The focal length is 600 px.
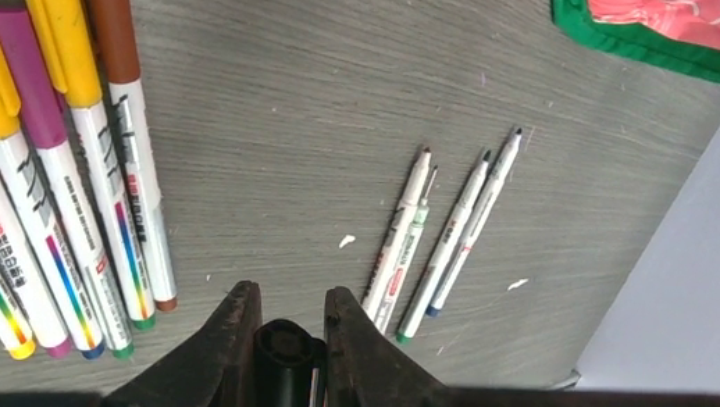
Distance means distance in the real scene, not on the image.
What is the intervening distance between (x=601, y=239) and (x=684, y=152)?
136mm

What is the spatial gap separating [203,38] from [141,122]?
3.8 cm

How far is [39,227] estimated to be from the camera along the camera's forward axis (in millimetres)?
179

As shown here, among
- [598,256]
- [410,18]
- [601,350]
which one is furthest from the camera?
[601,350]

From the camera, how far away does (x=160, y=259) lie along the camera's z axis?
22.0 cm

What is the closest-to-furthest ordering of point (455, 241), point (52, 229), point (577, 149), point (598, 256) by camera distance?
1. point (52, 229)
2. point (455, 241)
3. point (577, 149)
4. point (598, 256)

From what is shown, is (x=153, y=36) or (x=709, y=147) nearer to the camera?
(x=153, y=36)

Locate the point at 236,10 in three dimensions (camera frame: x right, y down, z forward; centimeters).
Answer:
(-4.3, -6.7, 20.7)

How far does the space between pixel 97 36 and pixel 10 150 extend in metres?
0.042

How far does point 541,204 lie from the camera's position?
458mm

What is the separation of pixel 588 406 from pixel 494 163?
35.2cm

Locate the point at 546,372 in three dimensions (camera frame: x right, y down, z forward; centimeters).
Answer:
(20.6, 19.0, 68.7)

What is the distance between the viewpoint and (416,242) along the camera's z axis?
34.2 centimetres

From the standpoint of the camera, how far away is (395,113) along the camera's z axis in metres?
0.292

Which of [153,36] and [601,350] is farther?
[601,350]

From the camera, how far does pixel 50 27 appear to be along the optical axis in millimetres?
157

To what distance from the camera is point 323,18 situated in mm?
235

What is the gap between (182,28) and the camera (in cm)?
19.6

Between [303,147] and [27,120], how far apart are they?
119mm

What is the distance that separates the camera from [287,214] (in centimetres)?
27.2

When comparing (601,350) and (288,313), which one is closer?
(288,313)

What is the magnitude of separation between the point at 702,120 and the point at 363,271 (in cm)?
45.0

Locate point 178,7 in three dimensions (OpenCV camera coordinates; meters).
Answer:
(-0.059, -0.064, 0.191)
